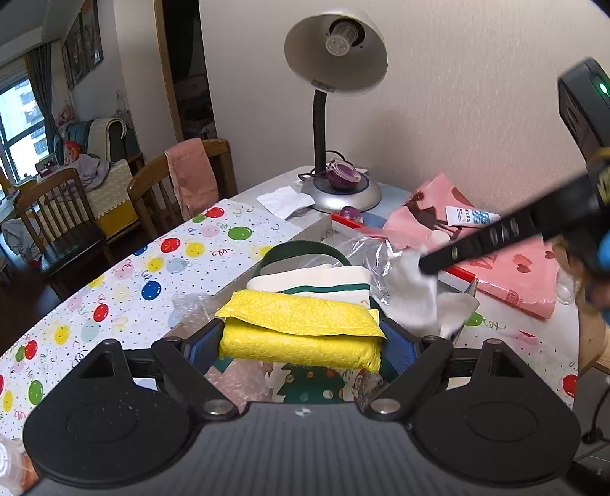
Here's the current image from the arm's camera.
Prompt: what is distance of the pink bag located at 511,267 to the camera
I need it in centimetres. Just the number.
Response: 38.4

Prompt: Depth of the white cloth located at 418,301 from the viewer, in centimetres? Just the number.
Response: 21.1

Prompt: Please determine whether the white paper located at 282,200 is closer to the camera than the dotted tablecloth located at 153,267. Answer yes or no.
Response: No.

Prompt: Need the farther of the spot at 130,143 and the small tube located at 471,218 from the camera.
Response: spot at 130,143

